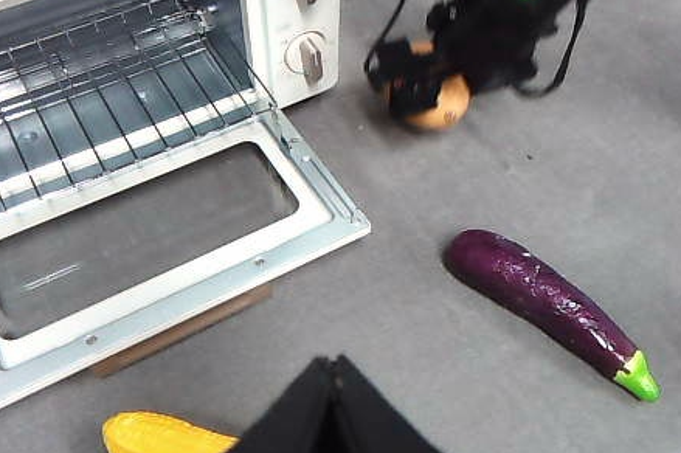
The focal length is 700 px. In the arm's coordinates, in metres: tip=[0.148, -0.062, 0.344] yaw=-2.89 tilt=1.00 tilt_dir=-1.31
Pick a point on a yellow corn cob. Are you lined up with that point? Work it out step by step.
Yellow corn cob: at (163, 450)
Where the gripper would land if lowered straight down: below the image
Error right in the image ≈ -0.104 m
Error up in the image ≈ 0.102 m
Image right, in the arm's axes = (cos(yaw), sin(yaw)) = (cos(-2.89), sin(-2.89)) = (-0.969, -0.249)
Image up, in the arm's axes = (-sin(yaw), cos(yaw)) = (0.249, -0.969)
Move = error right × image right + error up × image up = -0.104 × (-0.969, -0.249) + 0.102 × (0.249, -0.969) = (0.126, -0.073) m
New position = tip + move = (0.148, -0.062) + (0.126, -0.073) = (0.274, -0.135) m
Length of the move = √(0.126² + (-0.073)²) = 0.146 m
Lined up (within 0.02 m)? 0.146 ≥ 0.02, so no
